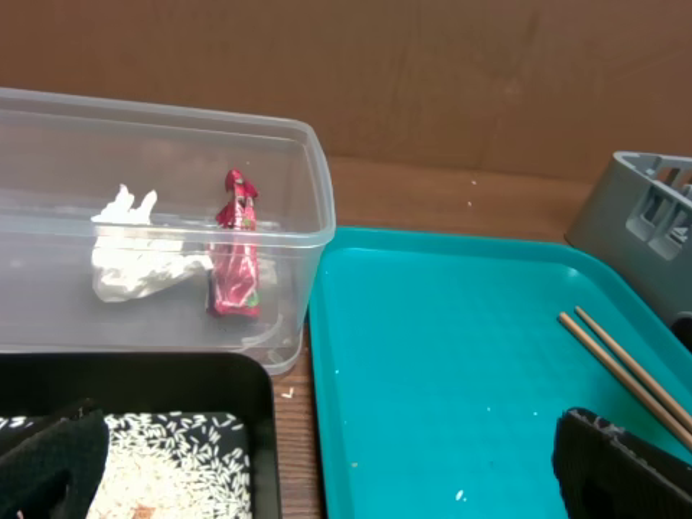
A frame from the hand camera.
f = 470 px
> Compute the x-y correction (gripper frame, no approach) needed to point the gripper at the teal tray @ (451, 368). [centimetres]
8.5 centimetres to the right and 14.3 centimetres down
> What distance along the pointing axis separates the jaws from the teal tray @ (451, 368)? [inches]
7.7 inches
